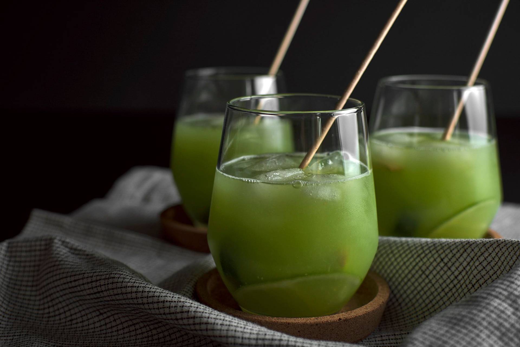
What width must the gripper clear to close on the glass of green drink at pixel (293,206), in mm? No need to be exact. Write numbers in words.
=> eighty-three millimetres
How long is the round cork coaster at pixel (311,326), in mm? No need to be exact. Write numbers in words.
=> ninety-six millimetres
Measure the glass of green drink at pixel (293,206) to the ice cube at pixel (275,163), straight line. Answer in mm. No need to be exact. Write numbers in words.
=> thirty-two millimetres
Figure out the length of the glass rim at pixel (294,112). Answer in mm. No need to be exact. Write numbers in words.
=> sixty-nine millimetres
